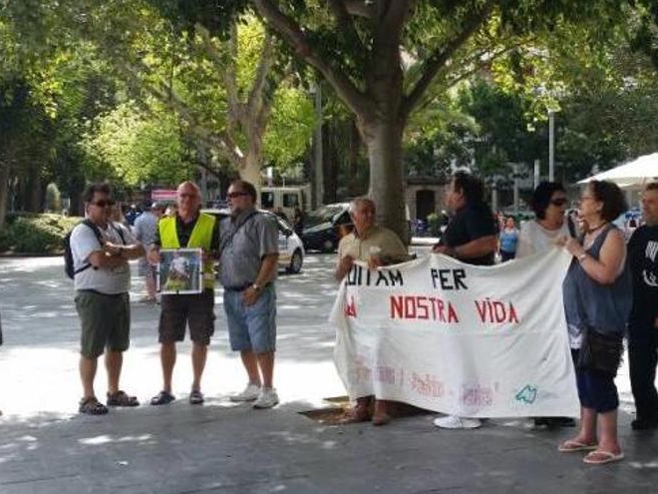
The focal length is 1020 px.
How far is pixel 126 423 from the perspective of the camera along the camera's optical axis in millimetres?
7769

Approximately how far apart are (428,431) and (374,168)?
2440 mm

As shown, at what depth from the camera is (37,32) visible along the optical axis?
52.4 feet

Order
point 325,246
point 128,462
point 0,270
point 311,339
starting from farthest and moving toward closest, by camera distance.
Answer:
point 325,246 → point 0,270 → point 311,339 → point 128,462

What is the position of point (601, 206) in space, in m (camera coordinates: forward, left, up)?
(6.12, -1.65, 0.25)

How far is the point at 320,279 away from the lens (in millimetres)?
22994

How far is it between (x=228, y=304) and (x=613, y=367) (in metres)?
3.39

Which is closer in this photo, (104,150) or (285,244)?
(285,244)

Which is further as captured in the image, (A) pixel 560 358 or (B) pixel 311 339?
(B) pixel 311 339

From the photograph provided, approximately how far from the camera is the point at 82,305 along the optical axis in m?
8.12

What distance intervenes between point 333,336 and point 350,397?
16.1 feet

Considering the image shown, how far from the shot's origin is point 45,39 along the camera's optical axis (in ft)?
55.4

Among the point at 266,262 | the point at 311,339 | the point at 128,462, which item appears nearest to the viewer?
the point at 128,462

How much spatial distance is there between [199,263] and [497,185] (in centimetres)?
5322

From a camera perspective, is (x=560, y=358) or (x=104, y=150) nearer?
(x=560, y=358)

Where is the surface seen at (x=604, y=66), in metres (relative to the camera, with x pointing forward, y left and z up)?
(18.88, -5.15, 3.37)

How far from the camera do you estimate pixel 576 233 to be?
751 centimetres

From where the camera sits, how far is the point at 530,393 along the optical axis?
6.95 metres

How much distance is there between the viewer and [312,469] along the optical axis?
6310 mm

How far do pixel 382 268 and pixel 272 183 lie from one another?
48506 mm

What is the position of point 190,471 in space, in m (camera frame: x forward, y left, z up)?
(6.29, 0.85, -1.38)

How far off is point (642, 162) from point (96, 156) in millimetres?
37897

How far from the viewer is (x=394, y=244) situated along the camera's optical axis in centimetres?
780
